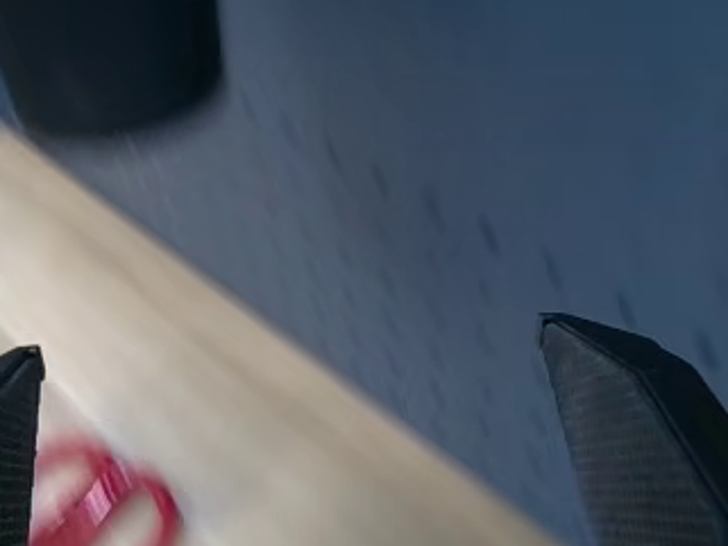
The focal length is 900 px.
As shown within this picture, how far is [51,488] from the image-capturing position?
0.389 meters

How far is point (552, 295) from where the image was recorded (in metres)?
0.296

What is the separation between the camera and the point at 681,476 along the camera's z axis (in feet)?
0.307

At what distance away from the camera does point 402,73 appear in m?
0.292

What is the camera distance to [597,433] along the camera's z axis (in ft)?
0.381
